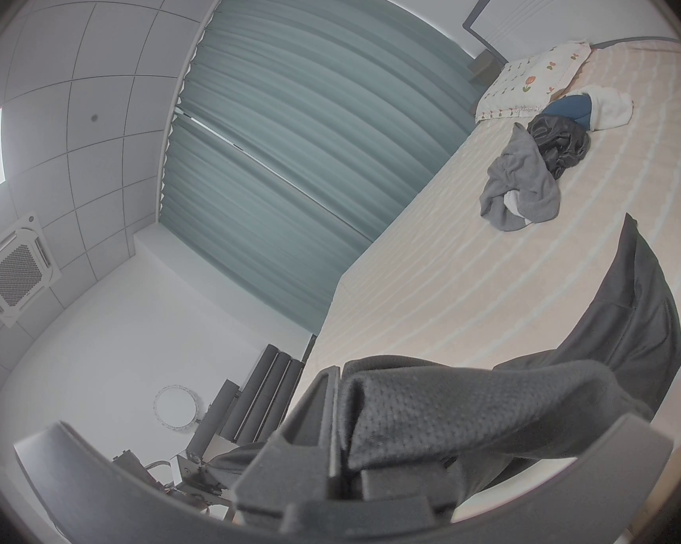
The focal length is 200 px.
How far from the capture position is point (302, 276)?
229.1cm

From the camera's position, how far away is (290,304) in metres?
2.621

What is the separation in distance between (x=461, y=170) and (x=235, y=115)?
1878mm

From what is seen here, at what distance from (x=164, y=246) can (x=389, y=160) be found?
295.2 centimetres

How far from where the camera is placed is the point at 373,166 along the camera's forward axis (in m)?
1.486

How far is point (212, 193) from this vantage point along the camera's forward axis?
1.921 m

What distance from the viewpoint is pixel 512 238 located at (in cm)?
37.5

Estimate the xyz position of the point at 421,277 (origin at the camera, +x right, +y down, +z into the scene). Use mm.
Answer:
(267, 21, 646)

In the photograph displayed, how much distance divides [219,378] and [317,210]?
222.7cm

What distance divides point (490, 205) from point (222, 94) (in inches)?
87.16

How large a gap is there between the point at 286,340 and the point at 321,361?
72.97 inches

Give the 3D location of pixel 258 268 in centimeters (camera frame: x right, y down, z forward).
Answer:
(-100.2, -3.3, 238.5)

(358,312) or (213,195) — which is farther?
(213,195)

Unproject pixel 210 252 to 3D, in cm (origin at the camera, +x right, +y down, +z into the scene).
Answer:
(-173.2, -24.4, 243.7)

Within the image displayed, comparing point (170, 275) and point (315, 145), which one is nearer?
point (315, 145)

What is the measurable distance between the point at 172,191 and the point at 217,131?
112.7 centimetres

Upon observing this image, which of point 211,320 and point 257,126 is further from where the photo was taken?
point 211,320

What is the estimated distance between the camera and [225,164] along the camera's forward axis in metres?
1.702

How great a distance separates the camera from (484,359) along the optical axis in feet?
0.983

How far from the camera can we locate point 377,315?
0.762m

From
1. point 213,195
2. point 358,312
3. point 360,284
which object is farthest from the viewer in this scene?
point 213,195

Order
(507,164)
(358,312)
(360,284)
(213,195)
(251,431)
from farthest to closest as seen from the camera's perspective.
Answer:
(213,195) → (251,431) → (360,284) → (358,312) → (507,164)

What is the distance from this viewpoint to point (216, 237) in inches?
88.97
